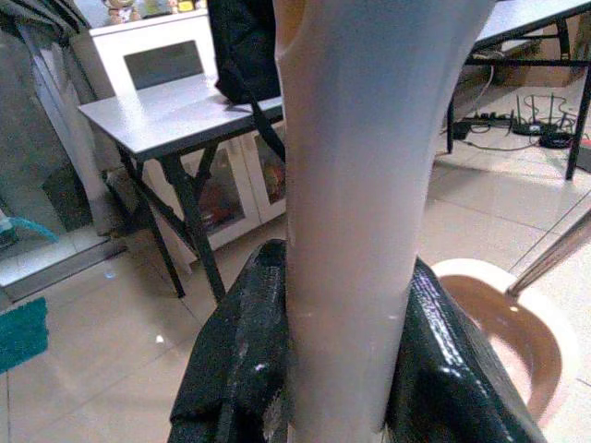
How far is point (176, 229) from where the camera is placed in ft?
2.475

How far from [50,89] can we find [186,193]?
0.971m

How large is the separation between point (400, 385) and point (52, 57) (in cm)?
149.8

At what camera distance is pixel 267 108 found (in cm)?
59.5

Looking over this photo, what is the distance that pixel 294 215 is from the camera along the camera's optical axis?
62 mm

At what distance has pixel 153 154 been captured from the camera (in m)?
0.532

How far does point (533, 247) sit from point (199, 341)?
1.214 m

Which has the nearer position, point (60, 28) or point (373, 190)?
point (373, 190)

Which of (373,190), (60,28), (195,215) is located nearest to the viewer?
(373,190)

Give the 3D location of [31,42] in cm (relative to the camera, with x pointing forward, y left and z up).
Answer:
(116.5, 83.1, 55.5)

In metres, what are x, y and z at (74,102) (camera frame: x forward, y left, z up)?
(1.245, 0.748, 0.394)

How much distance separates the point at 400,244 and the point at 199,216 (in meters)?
0.606

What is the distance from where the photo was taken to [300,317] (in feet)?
0.211

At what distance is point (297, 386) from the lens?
69 mm

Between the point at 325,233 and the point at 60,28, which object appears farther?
the point at 60,28

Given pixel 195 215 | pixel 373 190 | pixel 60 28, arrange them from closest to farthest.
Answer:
1. pixel 373 190
2. pixel 195 215
3. pixel 60 28

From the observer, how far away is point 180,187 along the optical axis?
0.597m

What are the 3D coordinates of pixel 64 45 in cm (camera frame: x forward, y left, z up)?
(119.1, 74.8, 55.9)

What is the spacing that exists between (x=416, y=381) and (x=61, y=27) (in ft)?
4.818

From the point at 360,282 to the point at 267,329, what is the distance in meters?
0.016

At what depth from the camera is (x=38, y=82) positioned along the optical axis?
121.4cm

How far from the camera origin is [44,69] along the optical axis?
1.203 meters

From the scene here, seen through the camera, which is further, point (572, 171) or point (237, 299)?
point (572, 171)
